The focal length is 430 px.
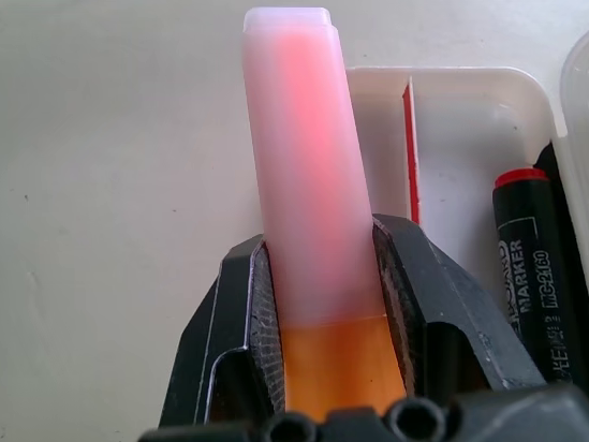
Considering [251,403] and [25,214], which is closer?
[251,403]

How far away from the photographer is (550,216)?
13.2 cm

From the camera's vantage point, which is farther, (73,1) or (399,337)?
(73,1)

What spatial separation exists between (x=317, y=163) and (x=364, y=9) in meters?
0.140

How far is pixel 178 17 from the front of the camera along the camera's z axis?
195mm

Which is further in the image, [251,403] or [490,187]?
[490,187]

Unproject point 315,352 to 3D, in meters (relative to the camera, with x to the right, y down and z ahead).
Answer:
(0.004, 0.027, 0.088)

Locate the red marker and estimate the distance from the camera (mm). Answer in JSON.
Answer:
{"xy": [528, 284], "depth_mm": 127}

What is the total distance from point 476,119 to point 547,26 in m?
0.072

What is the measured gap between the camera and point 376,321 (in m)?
0.088

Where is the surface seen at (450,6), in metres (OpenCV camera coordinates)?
(0.074, -0.102, 0.201)

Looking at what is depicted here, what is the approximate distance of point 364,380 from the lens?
0.285 ft

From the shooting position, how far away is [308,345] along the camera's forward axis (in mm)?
88

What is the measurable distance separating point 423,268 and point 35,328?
12.8cm

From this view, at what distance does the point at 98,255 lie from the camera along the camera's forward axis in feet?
0.481

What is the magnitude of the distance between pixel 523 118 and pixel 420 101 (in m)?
0.041

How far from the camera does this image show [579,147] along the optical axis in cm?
14.0

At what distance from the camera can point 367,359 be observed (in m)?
0.087
